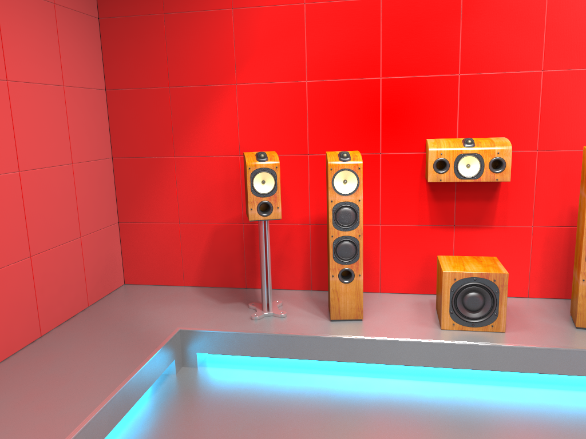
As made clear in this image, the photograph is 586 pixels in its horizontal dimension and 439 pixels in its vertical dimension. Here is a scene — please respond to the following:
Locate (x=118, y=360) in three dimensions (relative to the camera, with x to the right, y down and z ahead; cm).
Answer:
(-94, 76, 273)

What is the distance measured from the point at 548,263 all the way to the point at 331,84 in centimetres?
189

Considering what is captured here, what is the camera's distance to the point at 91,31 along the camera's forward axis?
356cm

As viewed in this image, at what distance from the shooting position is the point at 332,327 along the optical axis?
10.1ft

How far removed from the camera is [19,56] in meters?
2.87

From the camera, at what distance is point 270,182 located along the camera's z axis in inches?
122

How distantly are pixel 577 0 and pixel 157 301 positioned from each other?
11.0 feet

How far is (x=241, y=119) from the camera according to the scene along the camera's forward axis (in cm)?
360

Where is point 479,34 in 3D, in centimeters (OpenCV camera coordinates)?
(118, -117, 321)

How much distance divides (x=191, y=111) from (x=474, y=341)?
2.42m

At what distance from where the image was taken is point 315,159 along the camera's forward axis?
3.55m

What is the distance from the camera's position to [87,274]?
353 cm

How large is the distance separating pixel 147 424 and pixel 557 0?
3.38 meters

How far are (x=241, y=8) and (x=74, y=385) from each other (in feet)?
8.36

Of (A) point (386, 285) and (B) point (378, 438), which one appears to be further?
(A) point (386, 285)

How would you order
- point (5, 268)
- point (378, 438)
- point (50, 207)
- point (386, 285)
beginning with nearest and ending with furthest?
point (378, 438) → point (5, 268) → point (50, 207) → point (386, 285)

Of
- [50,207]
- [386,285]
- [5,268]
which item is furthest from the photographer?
[386,285]

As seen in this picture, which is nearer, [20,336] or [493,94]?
[20,336]

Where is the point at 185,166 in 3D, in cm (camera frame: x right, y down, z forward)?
(-80, -39, 374)

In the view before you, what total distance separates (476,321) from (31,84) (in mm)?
2937

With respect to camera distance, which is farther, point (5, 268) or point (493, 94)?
point (493, 94)

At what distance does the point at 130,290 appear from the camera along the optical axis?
153 inches

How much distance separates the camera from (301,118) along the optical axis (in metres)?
3.52
